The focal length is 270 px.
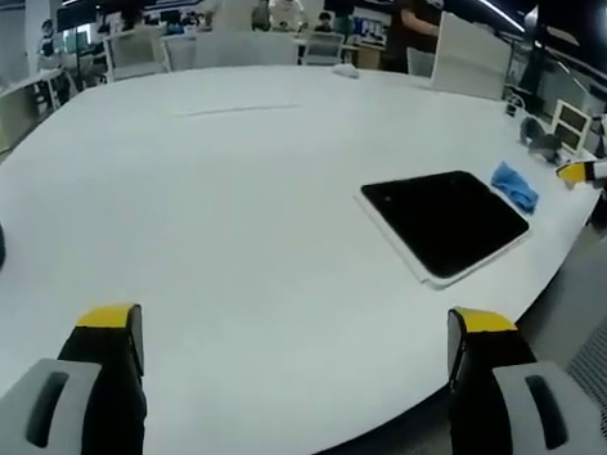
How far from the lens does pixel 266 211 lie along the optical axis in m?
0.325

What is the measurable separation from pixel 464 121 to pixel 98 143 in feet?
3.405

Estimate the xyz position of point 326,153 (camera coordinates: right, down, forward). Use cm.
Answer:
(3.9, -12.7, 45.7)

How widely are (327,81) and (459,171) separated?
67.7 cm

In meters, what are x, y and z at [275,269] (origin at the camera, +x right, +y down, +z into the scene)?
(-0.026, 0.040, 0.256)

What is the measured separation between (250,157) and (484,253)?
1.239ft

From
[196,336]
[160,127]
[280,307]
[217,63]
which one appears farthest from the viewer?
[217,63]

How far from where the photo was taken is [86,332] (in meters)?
0.070

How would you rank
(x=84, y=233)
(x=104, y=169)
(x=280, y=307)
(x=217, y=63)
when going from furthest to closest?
(x=217, y=63) > (x=104, y=169) > (x=84, y=233) > (x=280, y=307)

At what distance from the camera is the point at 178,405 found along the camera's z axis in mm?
148

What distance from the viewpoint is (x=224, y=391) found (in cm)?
16.3

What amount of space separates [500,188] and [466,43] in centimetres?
92.9

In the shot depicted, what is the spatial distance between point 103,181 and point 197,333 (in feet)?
1.153

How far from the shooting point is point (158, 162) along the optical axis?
42.4cm

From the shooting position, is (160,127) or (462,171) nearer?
(462,171)

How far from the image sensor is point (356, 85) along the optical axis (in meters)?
0.897

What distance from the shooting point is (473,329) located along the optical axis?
0.283 ft

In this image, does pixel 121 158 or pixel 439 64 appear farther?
pixel 439 64

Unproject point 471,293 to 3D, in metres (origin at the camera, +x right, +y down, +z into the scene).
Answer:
(0.170, 0.070, 0.233)

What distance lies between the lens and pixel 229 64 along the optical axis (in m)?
1.082

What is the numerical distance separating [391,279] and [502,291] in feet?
0.438

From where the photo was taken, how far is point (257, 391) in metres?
0.166

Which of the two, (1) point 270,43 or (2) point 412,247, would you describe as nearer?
(2) point 412,247
